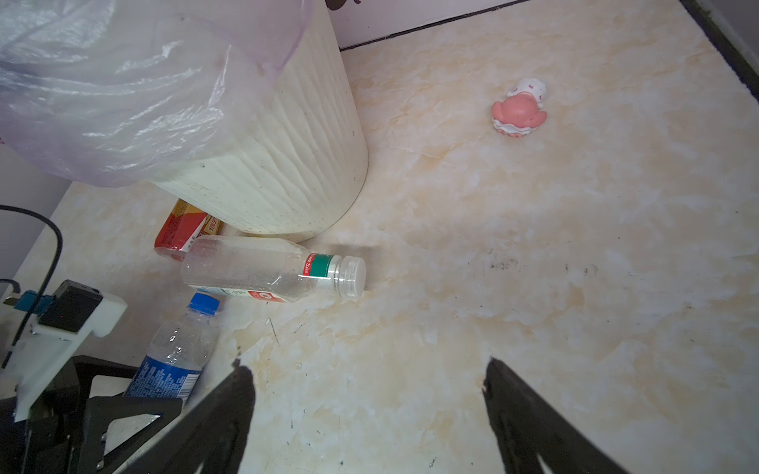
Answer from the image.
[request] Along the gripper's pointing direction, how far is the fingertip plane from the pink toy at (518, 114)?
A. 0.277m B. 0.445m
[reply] A.
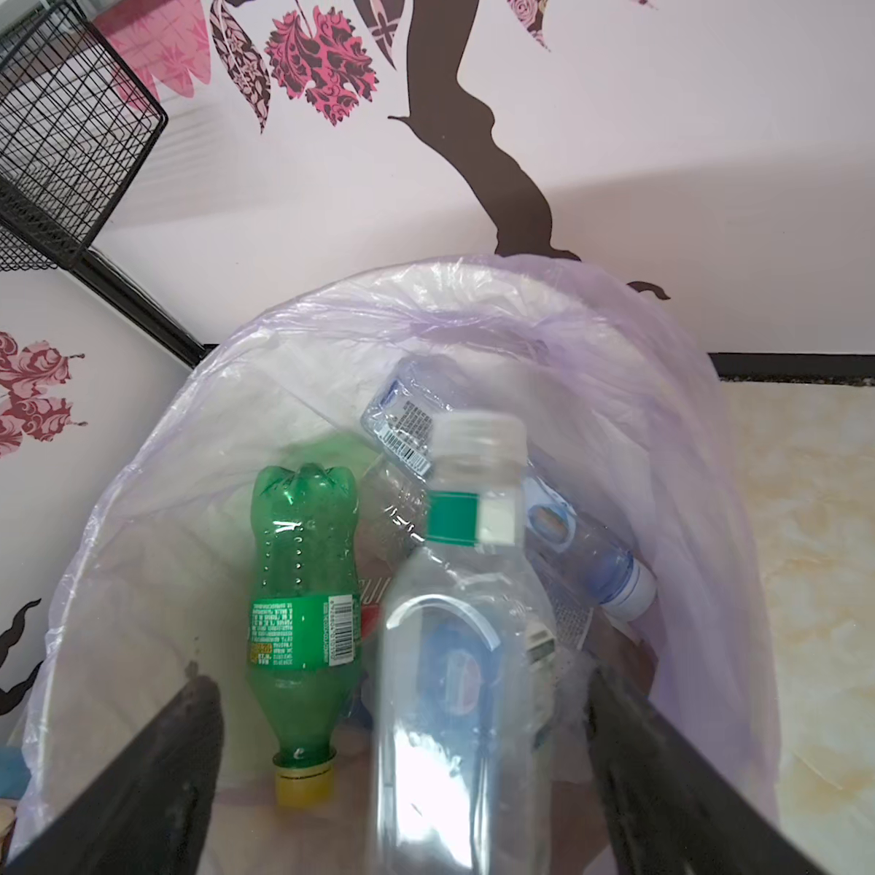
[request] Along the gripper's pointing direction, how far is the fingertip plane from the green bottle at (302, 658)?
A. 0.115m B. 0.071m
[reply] A.
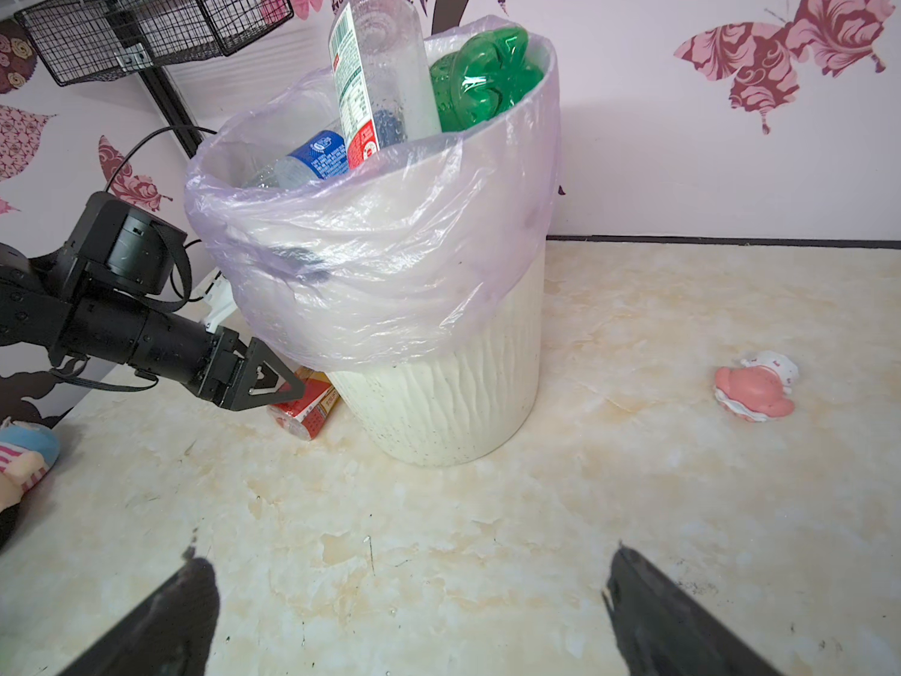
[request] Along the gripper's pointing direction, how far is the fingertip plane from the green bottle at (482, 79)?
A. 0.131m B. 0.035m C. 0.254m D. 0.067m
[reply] C.
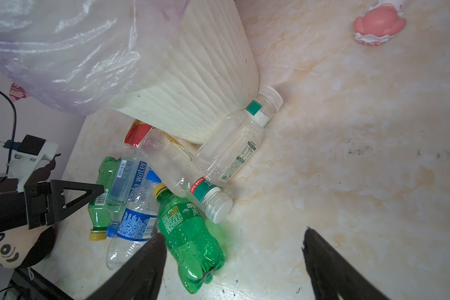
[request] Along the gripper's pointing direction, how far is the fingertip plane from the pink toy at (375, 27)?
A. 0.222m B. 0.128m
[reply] A.
